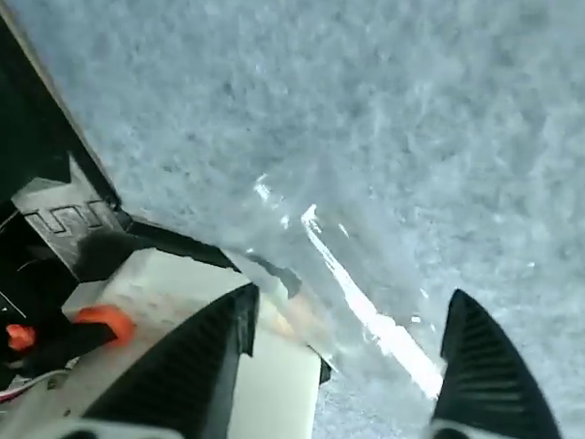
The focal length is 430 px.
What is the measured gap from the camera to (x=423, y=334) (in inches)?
6.71

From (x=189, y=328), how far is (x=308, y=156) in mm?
60

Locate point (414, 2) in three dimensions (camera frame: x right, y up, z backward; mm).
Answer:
(28, 50, -101)

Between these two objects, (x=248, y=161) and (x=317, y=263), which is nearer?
(x=248, y=161)

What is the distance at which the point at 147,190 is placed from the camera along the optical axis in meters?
0.151

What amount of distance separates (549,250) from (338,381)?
109 mm

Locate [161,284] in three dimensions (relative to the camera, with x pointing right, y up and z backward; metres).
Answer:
(-0.044, -0.022, -0.147)

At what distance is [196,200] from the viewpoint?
0.149 metres

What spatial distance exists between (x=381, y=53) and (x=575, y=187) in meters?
0.067

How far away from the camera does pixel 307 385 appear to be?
0.158 metres

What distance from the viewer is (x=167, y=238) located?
0.160 m

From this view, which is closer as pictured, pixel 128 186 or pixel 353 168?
pixel 353 168

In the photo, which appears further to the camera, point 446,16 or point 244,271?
point 244,271

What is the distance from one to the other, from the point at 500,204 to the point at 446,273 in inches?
1.24

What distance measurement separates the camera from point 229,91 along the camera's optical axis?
0.400ft

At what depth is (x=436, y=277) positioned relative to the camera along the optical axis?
15.1 cm

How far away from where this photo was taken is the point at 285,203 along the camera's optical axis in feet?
0.468

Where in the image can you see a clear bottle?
[365,313]
